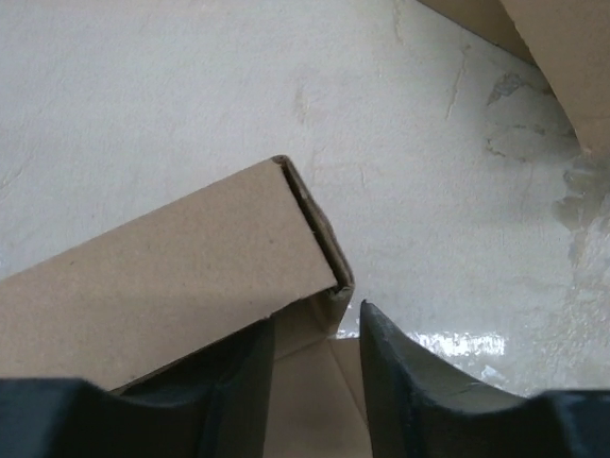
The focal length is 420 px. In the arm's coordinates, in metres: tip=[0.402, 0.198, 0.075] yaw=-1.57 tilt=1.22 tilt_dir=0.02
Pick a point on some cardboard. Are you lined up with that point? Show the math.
Cardboard: at (589, 45)
Spot straight below the gripper: (322, 336)
Gap right in the image ≈ 0.098 m
Gap up in the image ≈ 0.089 m
Image right, in the arm's axes = (cos(yaw), sin(yaw)) = (cos(-1.57), sin(-1.57)) = (0.001, -1.000)
Image up, in the arm's axes = (-sin(yaw), cos(yaw)) = (1.000, 0.001)
Move = gap right × image right + gap up × image up = 0.098 × (0.001, -1.000) + 0.089 × (1.000, 0.001) = (0.089, -0.098) m
New position = tip + move = (0.402, 0.198) + (0.089, -0.098) = (0.491, 0.100) m
Length of the move = √(0.089² + (-0.098)²) = 0.132 m
Lined up (within 0.02 m)? 0.132 ≥ 0.02, so no
